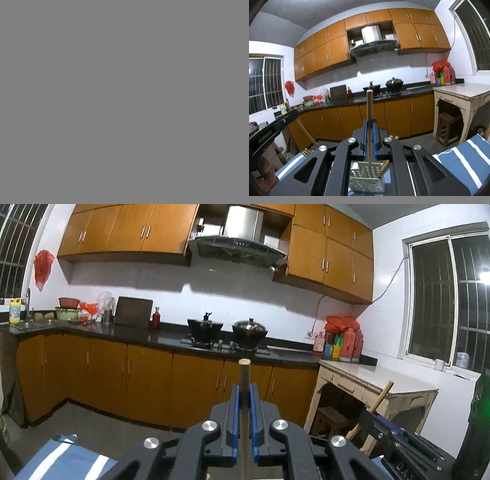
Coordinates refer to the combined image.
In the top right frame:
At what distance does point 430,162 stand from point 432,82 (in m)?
2.036

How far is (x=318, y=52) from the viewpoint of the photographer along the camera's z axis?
162.6 centimetres

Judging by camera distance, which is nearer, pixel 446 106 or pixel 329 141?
pixel 446 106

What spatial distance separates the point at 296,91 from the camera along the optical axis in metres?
1.951

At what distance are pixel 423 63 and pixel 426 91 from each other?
816 millimetres

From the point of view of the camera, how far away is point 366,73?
1909mm

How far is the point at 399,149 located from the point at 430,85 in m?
1.952

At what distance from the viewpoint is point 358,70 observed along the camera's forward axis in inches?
76.08

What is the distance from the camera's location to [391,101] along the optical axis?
134.6cm

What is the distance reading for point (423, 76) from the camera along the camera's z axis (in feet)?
5.594

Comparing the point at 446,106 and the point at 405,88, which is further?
the point at 405,88

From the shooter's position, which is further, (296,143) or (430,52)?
(430,52)

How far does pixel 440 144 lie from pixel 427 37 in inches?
71.68

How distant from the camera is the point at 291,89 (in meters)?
1.668

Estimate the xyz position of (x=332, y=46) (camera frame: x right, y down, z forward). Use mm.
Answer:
(-721, -1003, 1554)

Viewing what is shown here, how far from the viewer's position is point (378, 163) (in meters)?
0.233

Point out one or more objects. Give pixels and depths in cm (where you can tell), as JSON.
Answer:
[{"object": "wooden stick", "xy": [369, 108], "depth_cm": 10.9}, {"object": "perforated basket", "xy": [367, 180]}]

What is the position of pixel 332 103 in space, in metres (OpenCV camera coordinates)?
(-0.719, 0.102, 1.746)
